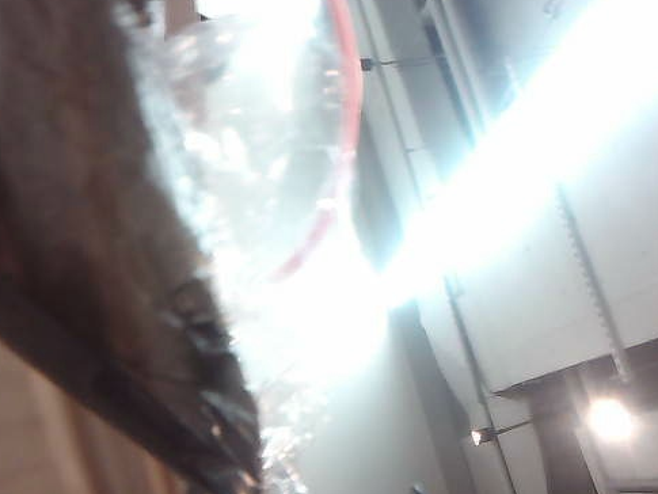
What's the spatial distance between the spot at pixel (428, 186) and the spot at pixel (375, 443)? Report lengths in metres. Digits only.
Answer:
2.11
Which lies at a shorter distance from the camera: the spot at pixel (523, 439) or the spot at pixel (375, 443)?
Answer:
spot at pixel (523, 439)
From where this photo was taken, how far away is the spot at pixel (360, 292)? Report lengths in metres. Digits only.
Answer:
5.27
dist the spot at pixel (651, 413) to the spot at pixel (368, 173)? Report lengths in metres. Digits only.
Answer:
3.19
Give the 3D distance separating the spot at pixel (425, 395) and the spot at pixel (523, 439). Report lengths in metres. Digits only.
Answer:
1.10
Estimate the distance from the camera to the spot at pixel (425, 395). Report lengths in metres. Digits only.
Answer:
5.15
